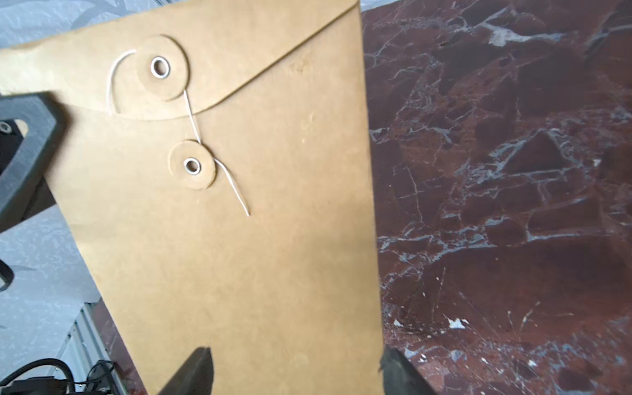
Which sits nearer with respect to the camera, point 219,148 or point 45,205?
point 219,148

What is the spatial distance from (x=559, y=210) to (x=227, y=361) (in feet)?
0.922

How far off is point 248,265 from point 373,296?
7.0 cm

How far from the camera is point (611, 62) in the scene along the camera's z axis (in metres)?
0.270

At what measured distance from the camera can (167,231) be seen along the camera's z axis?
0.485 ft

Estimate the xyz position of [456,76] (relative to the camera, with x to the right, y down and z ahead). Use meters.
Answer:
(0.163, -0.133, 0.347)

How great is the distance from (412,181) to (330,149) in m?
0.221

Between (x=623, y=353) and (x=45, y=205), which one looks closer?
(x=45, y=205)

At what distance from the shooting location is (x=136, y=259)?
156 mm

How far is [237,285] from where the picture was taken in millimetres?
158

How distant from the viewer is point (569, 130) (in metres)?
0.267

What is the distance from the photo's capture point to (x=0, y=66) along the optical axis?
11.7 cm

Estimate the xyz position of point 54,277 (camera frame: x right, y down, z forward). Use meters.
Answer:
(-0.617, 0.175, 0.611)

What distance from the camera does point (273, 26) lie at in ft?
0.359

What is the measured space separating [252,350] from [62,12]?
77.1 cm

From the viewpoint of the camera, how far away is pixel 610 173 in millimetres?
241

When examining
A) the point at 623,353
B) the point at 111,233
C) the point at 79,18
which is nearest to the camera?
the point at 111,233

